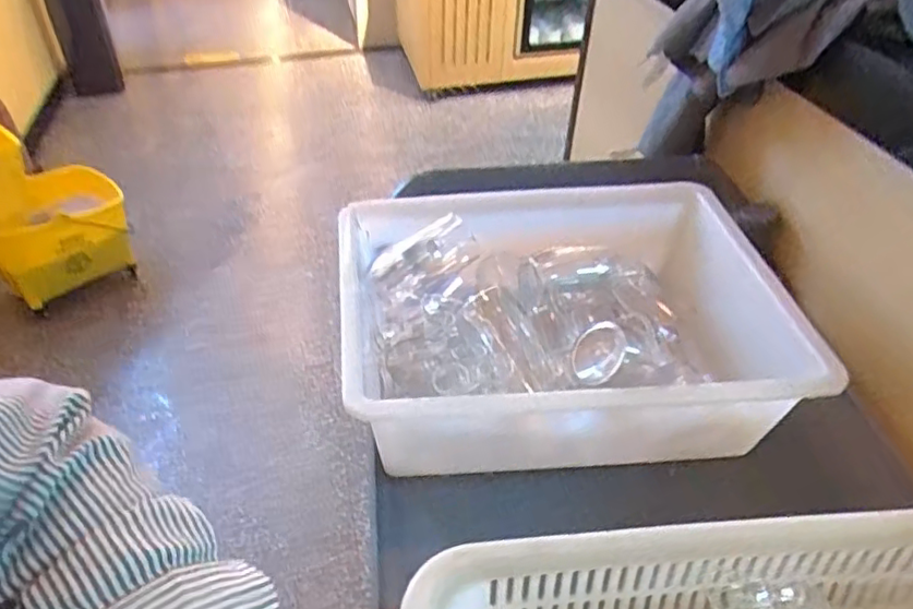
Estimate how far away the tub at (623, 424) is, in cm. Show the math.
Endpoints: (339, 389), (841, 360)
Actual span ≈ 50.5 cm
Span in the image = √((841 − 339)² + (389 − 360)²) = 503 px
Focal length ≈ 670 px
Distance from the camera = focal length × actual span ÷ span in the image = 670 × 50.5 ÷ 503 = 67.3 cm
